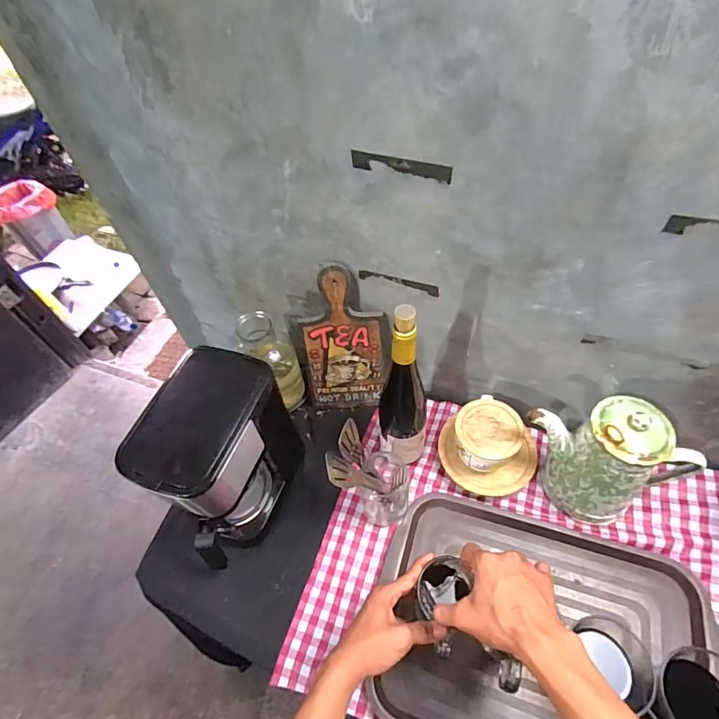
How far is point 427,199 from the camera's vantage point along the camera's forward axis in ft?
1.715

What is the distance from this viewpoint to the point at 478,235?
0.537 m

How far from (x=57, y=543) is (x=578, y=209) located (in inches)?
65.74

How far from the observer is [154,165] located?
651 millimetres

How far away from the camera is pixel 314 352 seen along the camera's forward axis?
751mm

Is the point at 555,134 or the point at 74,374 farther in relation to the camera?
the point at 74,374

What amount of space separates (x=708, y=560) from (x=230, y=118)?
87.4cm

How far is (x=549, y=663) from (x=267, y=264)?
0.639 m

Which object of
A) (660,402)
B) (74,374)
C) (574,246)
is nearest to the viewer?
(574,246)

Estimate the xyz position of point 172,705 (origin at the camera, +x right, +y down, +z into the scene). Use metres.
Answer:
(-0.481, 0.889, 1.128)

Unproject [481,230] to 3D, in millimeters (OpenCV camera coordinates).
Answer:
(147, -156, 530)

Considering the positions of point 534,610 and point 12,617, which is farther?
point 12,617

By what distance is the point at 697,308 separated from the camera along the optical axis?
1.651 ft

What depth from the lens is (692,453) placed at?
570 mm

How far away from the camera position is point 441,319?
675 millimetres

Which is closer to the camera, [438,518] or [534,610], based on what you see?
[534,610]

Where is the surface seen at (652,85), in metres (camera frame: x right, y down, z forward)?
(0.240, -0.224, 0.359)

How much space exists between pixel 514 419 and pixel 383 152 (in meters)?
0.422

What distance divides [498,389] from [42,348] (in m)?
1.767

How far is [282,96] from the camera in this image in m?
0.495

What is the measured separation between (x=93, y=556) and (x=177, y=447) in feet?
3.823

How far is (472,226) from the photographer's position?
0.530m

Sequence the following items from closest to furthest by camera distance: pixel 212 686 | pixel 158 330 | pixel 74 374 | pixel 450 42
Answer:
pixel 450 42 → pixel 212 686 → pixel 74 374 → pixel 158 330
